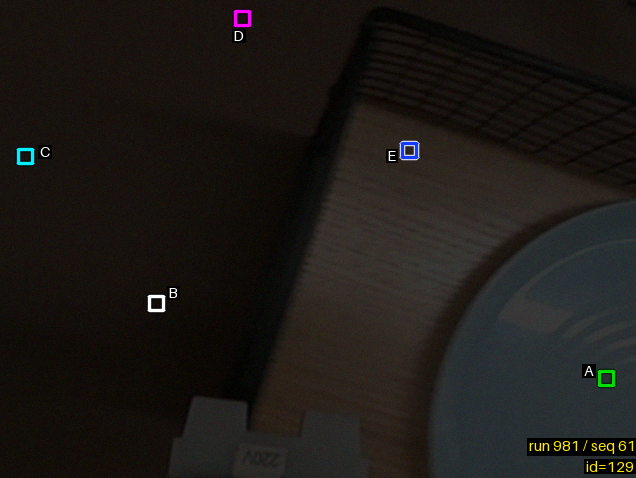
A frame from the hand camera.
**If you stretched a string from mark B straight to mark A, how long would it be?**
approximately 25.4 cm

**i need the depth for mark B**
approximately 48.5 cm

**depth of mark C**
approximately 48.1 cm

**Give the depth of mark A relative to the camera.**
approximately 34.0 cm

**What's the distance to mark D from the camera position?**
approximately 49.3 cm

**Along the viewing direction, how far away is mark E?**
approximately 34.0 cm

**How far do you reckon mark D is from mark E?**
approximately 19.6 cm

